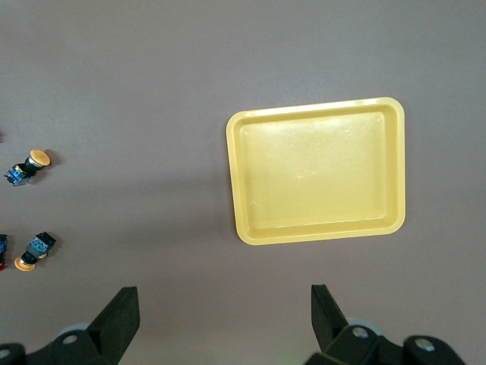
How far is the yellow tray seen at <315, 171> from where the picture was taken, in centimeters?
59.0
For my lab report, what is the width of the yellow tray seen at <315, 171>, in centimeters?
33.6
